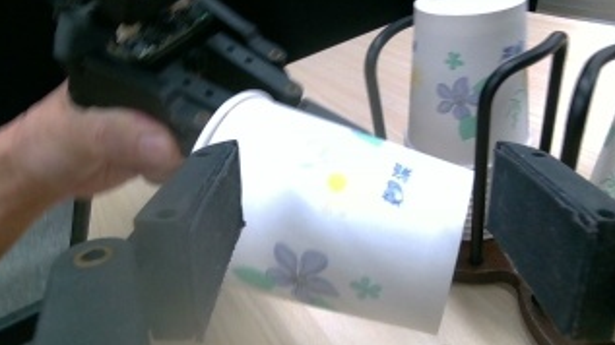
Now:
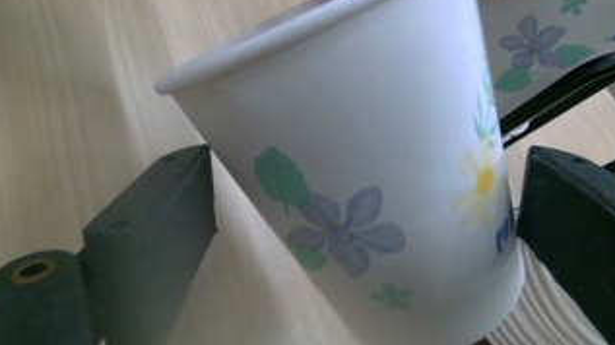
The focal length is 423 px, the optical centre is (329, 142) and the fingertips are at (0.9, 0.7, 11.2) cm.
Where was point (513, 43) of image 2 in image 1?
[446, 106]
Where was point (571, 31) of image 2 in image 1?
[470, 75]
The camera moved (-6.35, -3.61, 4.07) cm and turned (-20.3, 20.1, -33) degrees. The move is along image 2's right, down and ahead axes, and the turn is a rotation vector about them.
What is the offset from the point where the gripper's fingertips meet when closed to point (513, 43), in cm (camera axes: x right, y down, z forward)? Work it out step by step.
In image 1: (446, 106)
Lens distortion: small
Corrected for the turn = (446, 106) rotated by (20.3, -20.1, 33) degrees = (349, -12)
Shift in x = 349 − 513 = -164 px
Pixels from centre = 349 − 329 = 20 px
Depth = (focal length × move right − pixels from centre × move ahead) / shift = (423 × (-6.35) − 20 × 4.07) / (-164) = (-2686.05 − 81.4) / (-164) = -2767.45 / (-164) = 16.9 cm
Right of the camera = (x − centre x) × depth / focal length = (513 − 329) × 16.9 / 423 = 7.4 cm
Down from the camera = (y − centre y) × depth / focal length = (43 − 142) × 16.9 / 423 = -4.0 cm
Offset = (right, down, depth) − fingertips = (7.4, -4.0, 16.9) − (0.9, 0.7, 11.2) = (6.5, -4.7, 5.7) cm
If I closed now, would that point be between the fingertips? no
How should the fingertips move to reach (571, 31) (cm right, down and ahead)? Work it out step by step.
In image 1: (470, 75)
Lens distortion: small
Corrected for the turn = (470, 75) rotated by (20.3, -20.1, 33) degrees = (386, -24)
Shift in x = 386 − 571 = -185 px
Pixels from centre = 386 − 329 = 57 px
Depth = (focal length × move right − pixels from centre × move ahead) / shift = (423 × (-6.35) − 57 × 4.07) / (-185) = (-2686.05 − 231.99) / (-185) = -2918.04 / (-185) = 15.8 cm
Right of the camera = (x − centre x) × depth / focal length = (571 − 329) × 15.8 / 423 = 9.0 cm
Down from the camera = (y − centre y) × depth / focal length = (31 − 142) × 15.8 / 423 = -4.1 cm
Offset = (right, down, depth) − fingertips = (9.0, -4.1, 15.8) − (0.9, 0.7, 11.2) = (8.1, -4.8, 4.6) cm
If I closed now, would that point be between the fingertips? no
